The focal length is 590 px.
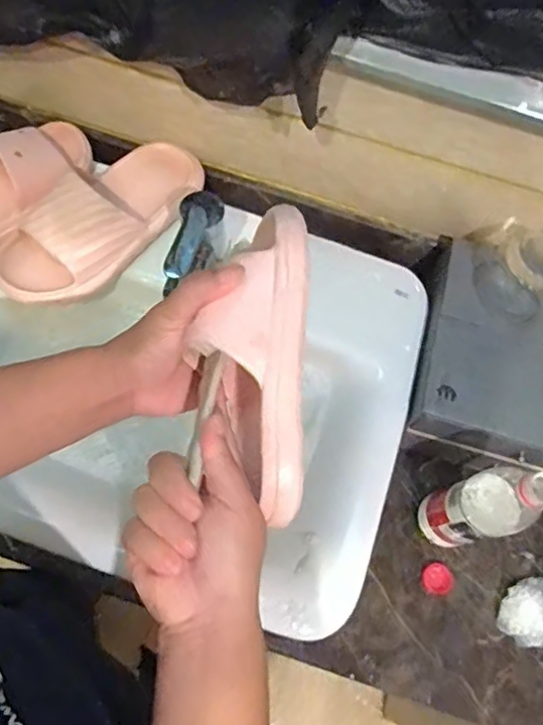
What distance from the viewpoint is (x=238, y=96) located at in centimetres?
56.0

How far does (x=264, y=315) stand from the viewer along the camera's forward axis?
0.389m

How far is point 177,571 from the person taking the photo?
0.344 meters

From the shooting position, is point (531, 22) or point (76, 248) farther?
point (76, 248)

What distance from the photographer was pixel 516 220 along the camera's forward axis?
26.98 inches

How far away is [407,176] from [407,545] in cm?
43.2

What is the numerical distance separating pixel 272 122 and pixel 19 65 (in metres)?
0.322

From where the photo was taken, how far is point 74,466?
0.637 meters

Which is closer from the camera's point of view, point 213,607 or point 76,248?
point 213,607

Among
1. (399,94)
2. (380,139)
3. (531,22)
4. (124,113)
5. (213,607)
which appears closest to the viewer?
(213,607)

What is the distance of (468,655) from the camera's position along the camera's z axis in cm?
66.5

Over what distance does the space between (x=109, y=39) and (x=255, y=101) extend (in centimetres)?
15.2

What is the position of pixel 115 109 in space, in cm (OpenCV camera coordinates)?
(-19.2, -31.1, 72.2)

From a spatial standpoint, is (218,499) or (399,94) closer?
(218,499)

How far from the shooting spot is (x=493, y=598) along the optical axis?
2.260 feet

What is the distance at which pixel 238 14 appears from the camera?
504 mm

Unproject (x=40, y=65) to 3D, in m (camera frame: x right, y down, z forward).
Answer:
(-0.276, -0.355, 0.701)

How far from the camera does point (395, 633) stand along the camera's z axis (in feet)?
2.161

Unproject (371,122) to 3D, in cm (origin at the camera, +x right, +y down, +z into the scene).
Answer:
(10.4, -25.1, 62.1)

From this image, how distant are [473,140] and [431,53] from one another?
0.124 m

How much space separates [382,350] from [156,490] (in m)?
0.392

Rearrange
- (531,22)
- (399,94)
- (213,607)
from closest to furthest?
1. (213,607)
2. (531,22)
3. (399,94)

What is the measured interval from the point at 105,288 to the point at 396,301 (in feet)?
1.113
